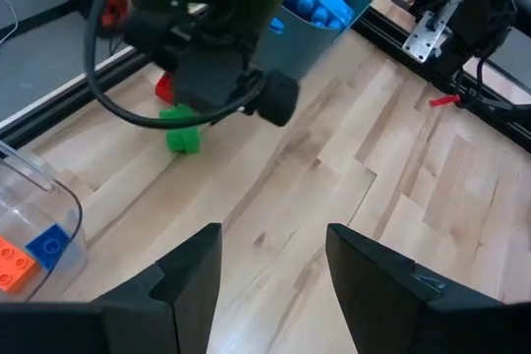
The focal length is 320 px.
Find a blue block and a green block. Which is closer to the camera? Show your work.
Blue block: at (45, 247), depth ≈ 29.7 cm
Green block: at (181, 138), depth ≈ 39.2 cm
Depths: 29.7 < 39.2
Answer: blue block
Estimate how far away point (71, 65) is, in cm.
144.2
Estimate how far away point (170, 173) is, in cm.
39.1
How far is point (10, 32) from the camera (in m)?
1.44
